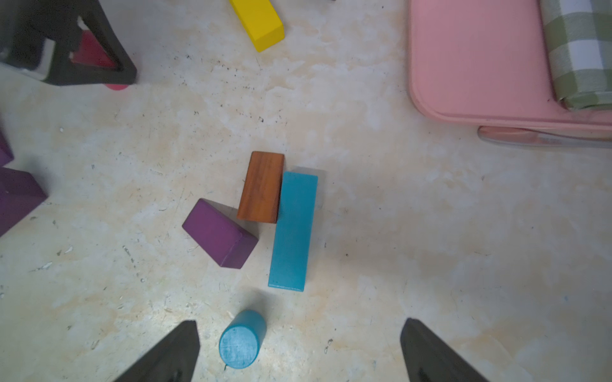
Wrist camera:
**Which of the teal bar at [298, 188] or the blue cylinder at [243, 336] leaves more empty space between itself and the top of the image?**
The blue cylinder

**Nudging the blue cylinder at [243, 336] sideways with fingers on its right side in the camera's view: away from the gripper or toward the gripper?**
Away from the gripper

